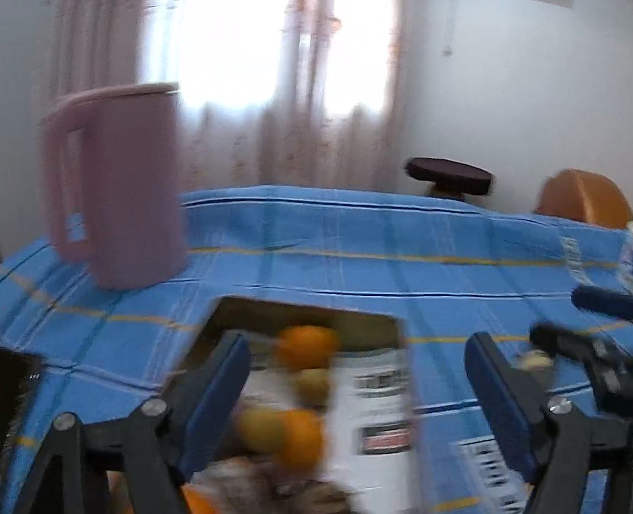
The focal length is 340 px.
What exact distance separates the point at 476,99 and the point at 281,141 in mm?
1666

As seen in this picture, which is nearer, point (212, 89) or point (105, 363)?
point (105, 363)

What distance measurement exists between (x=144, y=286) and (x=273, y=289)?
0.146m

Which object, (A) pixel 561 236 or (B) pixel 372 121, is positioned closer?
(A) pixel 561 236

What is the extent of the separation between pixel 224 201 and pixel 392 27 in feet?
7.006

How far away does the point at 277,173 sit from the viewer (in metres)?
1.443

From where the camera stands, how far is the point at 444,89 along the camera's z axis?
7.316 ft

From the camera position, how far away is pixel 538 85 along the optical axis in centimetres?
183.6

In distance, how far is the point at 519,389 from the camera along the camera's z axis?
0.256 ft

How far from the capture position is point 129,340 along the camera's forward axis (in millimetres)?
262

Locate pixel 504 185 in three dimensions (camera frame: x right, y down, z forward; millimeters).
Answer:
(1400, -537, 2243)

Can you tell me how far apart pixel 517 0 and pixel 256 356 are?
281.8cm

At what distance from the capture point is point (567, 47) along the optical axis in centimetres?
158.9

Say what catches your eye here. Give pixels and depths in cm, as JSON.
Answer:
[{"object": "blue striped cloth", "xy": [366, 245], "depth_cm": 43.9}, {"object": "pink jug", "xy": [115, 184], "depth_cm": 29.2}, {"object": "cardboard box", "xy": [310, 312], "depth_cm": 26.0}, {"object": "stool", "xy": [450, 176], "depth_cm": 194.4}, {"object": "yellow-green fruit", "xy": [313, 385], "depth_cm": 22.1}]

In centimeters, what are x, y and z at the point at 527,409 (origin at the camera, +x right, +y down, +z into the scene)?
(5.3, 4.0, 7.0)

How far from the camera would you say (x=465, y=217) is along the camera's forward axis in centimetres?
45.4

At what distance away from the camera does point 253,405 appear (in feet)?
0.564
